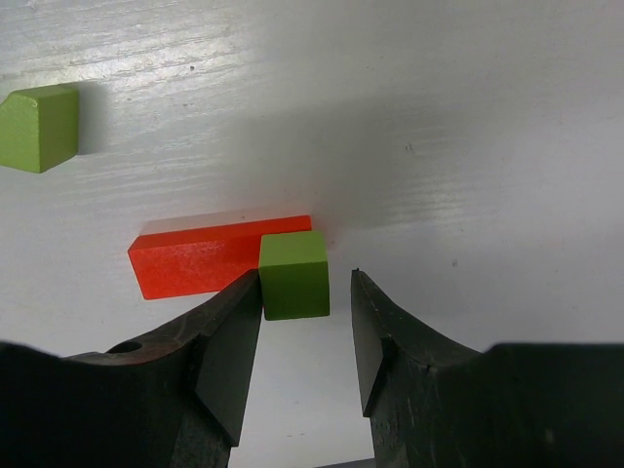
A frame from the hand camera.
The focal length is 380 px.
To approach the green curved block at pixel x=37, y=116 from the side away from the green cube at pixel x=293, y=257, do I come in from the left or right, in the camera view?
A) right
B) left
B

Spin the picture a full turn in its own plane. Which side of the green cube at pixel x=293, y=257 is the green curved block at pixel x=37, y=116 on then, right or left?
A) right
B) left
B

